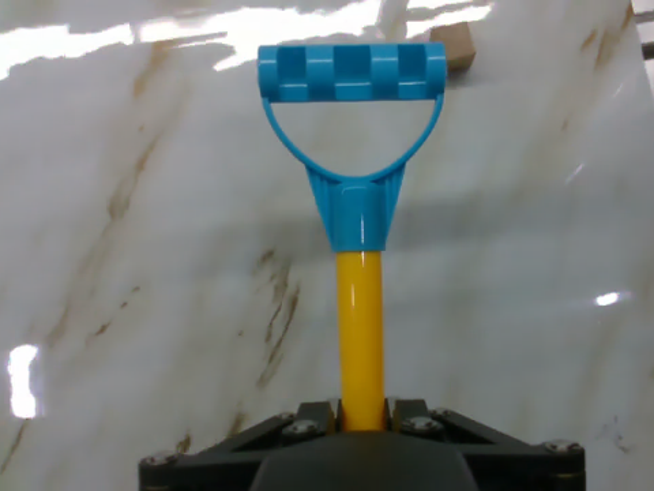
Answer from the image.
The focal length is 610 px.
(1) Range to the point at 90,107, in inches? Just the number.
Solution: 13.9
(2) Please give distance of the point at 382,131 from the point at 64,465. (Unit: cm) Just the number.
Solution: 24.3
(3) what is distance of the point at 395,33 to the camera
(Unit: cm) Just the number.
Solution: 34.8
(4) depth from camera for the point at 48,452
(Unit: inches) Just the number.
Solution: 13.1
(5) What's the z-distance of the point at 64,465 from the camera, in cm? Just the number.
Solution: 33.2
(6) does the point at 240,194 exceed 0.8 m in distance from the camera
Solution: No.
